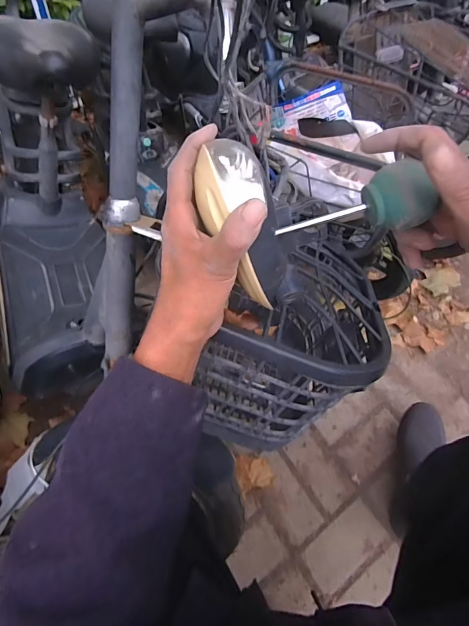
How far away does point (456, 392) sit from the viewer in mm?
1109

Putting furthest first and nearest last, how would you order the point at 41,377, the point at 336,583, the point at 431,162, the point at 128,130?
the point at 336,583, the point at 41,377, the point at 128,130, the point at 431,162

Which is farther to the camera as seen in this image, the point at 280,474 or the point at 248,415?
the point at 280,474

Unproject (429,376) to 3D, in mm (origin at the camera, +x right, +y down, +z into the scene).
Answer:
(557, 171, 1119)

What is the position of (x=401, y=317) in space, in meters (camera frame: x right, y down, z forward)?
(0.524, 0.006, 1.200)

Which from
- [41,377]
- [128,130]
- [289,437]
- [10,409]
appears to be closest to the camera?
[128,130]

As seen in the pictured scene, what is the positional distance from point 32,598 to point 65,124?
1.091 metres

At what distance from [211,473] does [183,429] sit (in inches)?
16.07

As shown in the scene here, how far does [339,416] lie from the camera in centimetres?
105.2

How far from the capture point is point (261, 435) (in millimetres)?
465

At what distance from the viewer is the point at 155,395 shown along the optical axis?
27.0 centimetres

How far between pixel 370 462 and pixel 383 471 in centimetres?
3.4

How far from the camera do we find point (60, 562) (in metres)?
0.254

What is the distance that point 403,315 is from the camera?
1205 millimetres

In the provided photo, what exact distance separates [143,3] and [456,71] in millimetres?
1055

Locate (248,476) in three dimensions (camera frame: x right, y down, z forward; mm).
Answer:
(32, 372, 954)

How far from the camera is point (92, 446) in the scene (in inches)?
10.56

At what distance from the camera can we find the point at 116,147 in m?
0.410

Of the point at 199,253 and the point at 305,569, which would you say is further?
the point at 305,569

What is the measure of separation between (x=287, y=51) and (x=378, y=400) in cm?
129.1

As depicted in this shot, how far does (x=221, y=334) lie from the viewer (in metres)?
0.336

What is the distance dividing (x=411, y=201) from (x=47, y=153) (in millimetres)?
901

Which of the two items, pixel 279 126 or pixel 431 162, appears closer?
pixel 431 162
